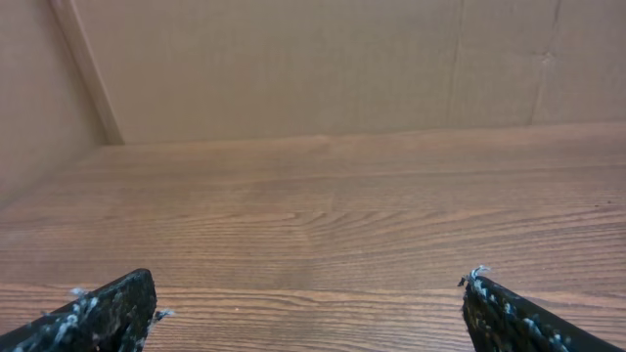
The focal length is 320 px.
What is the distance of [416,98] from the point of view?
1.877 feet

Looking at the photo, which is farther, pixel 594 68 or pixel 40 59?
pixel 40 59

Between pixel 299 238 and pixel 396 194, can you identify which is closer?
pixel 299 238

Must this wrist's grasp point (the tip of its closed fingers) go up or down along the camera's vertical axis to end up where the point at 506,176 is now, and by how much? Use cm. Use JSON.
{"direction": "up", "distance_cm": 3.4}

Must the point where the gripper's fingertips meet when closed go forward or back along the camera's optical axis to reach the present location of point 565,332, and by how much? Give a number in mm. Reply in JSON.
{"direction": "back", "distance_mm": 34}

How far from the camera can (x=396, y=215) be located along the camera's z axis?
15.19 inches

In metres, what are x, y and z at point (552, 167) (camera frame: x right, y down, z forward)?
(0.335, -0.013, 0.442)

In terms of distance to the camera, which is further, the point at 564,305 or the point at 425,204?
the point at 425,204

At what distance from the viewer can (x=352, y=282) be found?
1.003 feet

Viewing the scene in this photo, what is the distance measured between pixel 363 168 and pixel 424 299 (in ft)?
0.804

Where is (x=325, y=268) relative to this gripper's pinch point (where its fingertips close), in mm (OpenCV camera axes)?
(12, 60, 230)

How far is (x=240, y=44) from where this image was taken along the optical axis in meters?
0.558

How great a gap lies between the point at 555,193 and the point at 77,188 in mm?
714

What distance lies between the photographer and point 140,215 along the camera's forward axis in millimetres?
443

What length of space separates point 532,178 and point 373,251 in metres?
0.259

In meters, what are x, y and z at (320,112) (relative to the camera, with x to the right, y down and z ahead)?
(0.012, -0.121, 0.603)

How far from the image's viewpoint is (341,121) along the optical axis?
1.994 ft

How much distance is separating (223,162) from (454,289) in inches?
16.41

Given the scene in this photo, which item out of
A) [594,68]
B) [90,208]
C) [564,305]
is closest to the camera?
[564,305]

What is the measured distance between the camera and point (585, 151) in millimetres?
470

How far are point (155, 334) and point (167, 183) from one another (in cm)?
28.9

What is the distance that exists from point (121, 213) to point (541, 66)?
0.702 metres

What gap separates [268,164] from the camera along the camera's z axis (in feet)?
1.757

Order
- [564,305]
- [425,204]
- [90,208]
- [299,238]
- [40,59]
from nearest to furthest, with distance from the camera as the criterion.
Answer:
1. [564,305]
2. [299,238]
3. [425,204]
4. [90,208]
5. [40,59]

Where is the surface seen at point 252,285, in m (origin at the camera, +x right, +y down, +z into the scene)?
(-0.061, 0.108, 0.316)

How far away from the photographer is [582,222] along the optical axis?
1.128 ft

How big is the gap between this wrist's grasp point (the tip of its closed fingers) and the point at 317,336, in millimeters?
193
